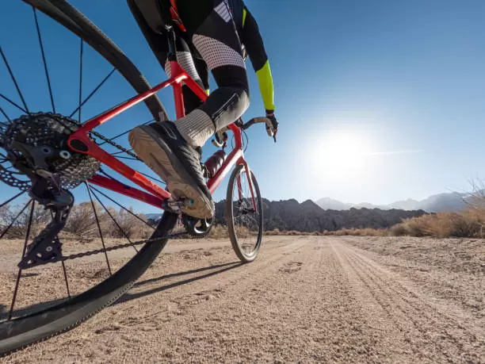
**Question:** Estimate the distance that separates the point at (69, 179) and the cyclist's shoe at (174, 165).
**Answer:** 251 millimeters

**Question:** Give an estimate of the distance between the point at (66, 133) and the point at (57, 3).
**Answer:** 352 millimeters

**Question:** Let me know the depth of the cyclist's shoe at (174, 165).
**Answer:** 525 millimeters

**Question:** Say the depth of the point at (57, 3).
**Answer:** 627 millimeters

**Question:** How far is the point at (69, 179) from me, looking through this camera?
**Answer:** 563 millimeters

